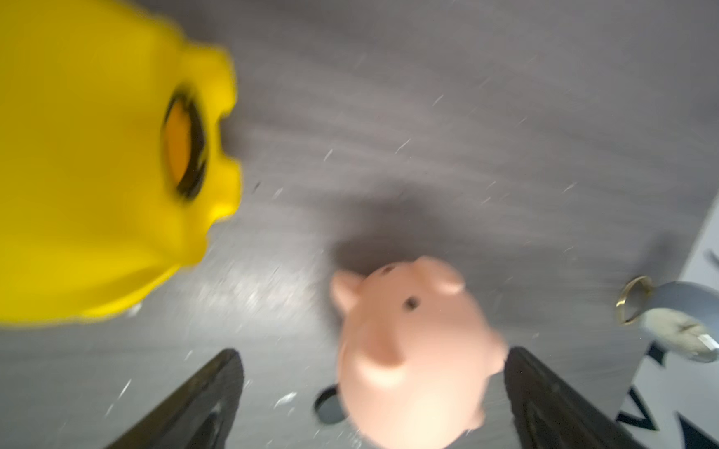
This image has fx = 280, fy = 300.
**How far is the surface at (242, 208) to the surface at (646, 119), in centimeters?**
About 42.6 centimeters, straight-line.

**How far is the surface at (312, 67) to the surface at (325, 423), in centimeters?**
About 27.6 centimeters, straight-line.

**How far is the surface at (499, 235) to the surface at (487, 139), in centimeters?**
About 9.2 centimeters, straight-line.

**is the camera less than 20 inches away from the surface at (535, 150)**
yes

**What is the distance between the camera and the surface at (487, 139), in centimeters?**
Its depth is about 23.2 centimeters.

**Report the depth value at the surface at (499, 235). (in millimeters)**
The depth is 271 millimeters.

